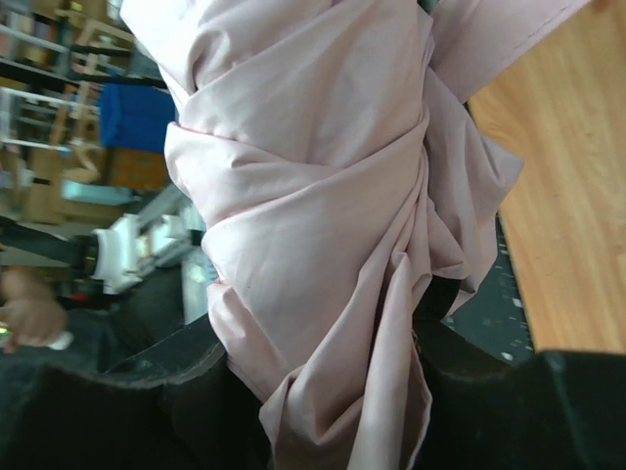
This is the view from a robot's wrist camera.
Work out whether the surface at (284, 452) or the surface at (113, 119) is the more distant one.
The surface at (113, 119)
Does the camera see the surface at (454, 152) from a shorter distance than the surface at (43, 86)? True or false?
True
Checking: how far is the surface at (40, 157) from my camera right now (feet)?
10.9 ft
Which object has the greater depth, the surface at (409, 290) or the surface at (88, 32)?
The surface at (88, 32)
